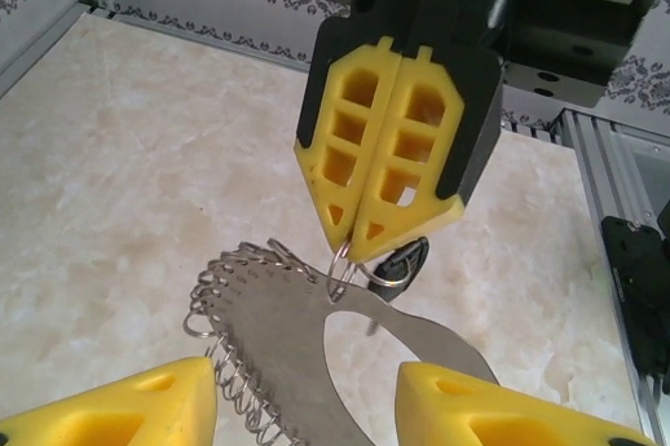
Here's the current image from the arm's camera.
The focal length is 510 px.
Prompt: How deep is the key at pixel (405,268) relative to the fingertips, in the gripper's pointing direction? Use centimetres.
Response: 7.6 centimetres

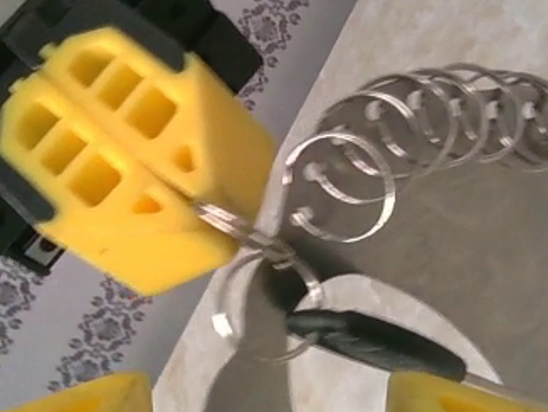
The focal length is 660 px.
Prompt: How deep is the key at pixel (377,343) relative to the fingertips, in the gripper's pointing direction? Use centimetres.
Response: 2.8 centimetres

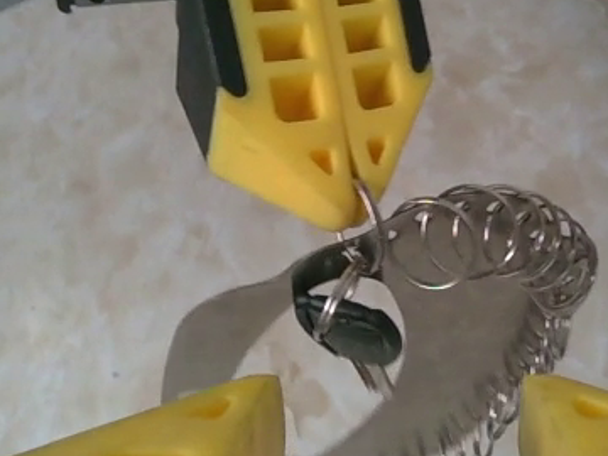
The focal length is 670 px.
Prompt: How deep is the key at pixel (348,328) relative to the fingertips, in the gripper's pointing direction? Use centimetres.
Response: 5.6 centimetres

